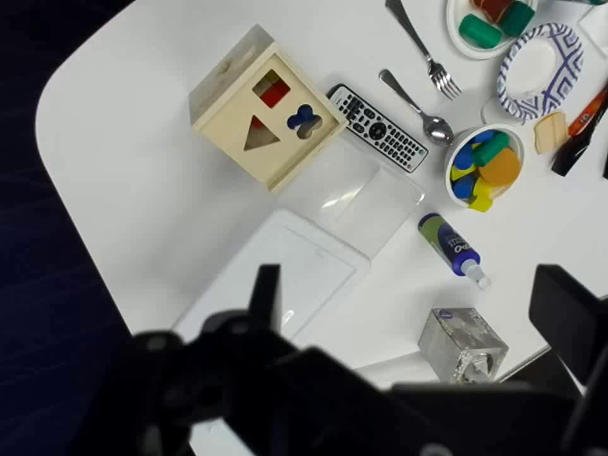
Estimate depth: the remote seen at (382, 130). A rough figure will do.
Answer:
73 cm.
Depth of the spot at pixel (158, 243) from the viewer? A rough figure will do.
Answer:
78 cm.
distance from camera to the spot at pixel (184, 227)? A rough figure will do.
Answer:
77 cm.
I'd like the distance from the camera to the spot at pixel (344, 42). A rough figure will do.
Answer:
67 cm.
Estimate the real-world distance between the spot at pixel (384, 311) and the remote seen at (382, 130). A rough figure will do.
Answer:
41 cm.
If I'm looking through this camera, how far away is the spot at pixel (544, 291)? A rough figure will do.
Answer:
15 cm.
